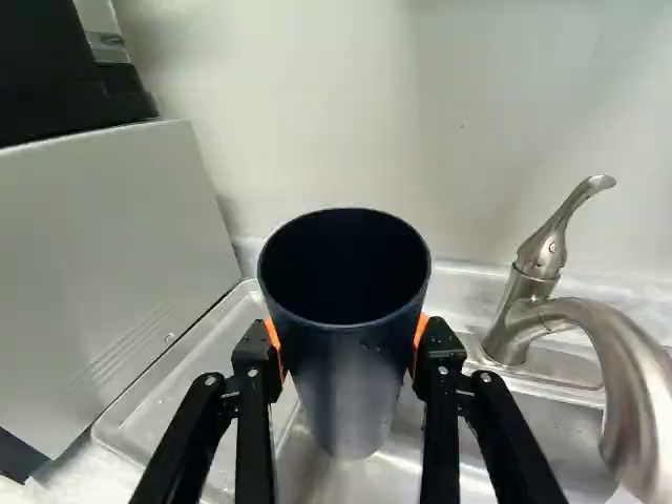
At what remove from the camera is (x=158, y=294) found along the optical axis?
35.4cm

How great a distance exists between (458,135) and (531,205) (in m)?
0.144

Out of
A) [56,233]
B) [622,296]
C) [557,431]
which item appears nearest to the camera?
[56,233]

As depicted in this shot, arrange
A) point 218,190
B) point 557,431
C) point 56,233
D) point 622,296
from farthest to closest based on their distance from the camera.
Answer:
point 218,190, point 622,296, point 557,431, point 56,233

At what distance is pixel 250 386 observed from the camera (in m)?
0.115

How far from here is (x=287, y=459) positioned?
0.283 m

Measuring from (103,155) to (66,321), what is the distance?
182mm

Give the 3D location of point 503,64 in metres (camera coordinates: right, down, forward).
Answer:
(0.182, -0.228, 0.285)

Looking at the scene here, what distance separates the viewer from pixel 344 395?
0.117 meters

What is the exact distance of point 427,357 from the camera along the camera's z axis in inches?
4.94

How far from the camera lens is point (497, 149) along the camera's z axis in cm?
33.0

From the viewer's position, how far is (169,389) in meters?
0.354

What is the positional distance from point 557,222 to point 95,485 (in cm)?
56.8

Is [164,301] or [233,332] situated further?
[233,332]

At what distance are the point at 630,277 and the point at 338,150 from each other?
479 mm

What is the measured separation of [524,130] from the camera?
12.26 inches

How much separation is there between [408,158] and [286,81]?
21.0 centimetres

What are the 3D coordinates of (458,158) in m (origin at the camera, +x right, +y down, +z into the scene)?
(0.157, -0.144, 0.349)

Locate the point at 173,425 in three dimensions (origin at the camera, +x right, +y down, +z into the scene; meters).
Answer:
(-0.068, 0.065, 0.099)

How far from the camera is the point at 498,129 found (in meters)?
0.319

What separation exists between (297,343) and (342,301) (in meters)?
0.083

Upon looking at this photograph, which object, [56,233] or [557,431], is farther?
[557,431]

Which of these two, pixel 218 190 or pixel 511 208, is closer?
pixel 511 208
